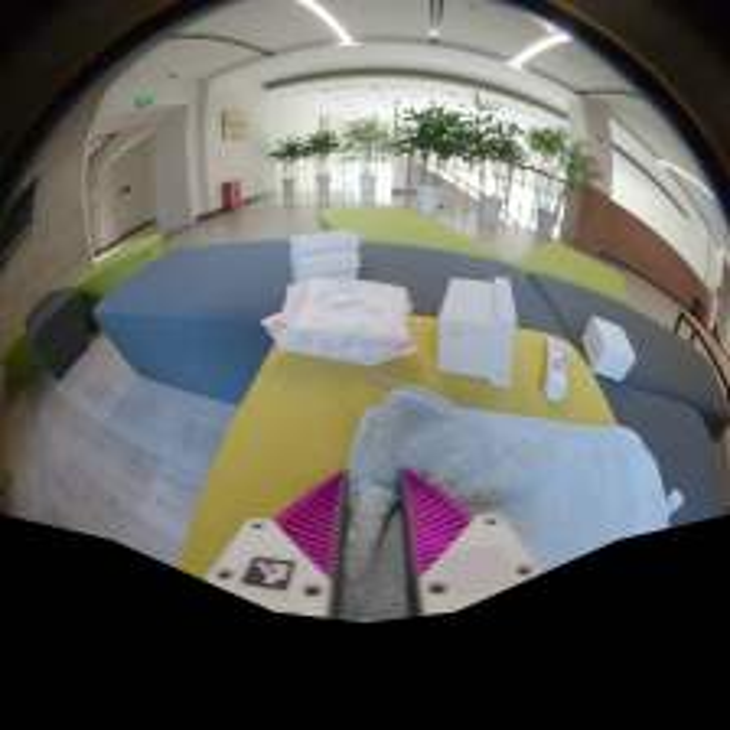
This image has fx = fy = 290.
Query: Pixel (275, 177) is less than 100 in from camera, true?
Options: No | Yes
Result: No
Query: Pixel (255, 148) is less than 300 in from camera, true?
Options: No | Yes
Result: Yes
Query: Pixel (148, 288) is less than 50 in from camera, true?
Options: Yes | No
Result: Yes
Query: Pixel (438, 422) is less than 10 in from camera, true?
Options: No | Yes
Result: Yes
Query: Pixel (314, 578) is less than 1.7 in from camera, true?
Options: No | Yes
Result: No
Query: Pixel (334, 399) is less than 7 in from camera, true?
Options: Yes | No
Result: No
